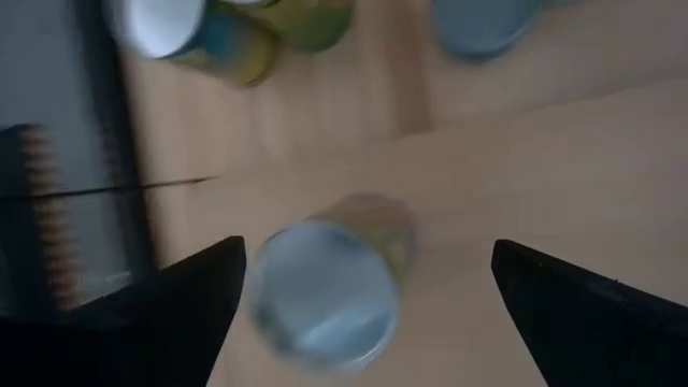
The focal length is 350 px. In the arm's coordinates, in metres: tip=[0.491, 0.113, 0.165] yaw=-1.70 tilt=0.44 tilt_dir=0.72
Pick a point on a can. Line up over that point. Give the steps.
Can: at (309, 22)
Spot straight below the gripper: (426, 215)
Gap right in the picture ≈ -0.077 m
Gap up in the picture ≈ 0.130 m
Picture right, in the arm's axes = (cos(yaw), sin(yaw)) = (cos(-1.70), sin(-1.70)) = (-0.129, -0.992)
Picture up, in the arm's axes = (-sin(yaw), cos(yaw)) = (0.992, -0.129)
Move = gap right × picture right + gap up × picture up = -0.077 × (-0.129, -0.992) + 0.130 × (0.992, -0.129) = (0.139, 0.060) m
New position = tip + move = (0.491, 0.113) + (0.139, 0.060) = (0.630, 0.173) m
Length of the move = √(0.139² + 0.060²) = 0.151 m
Lined up to begin with (within 0.02 m)? 0.151 ≥ 0.02, so no
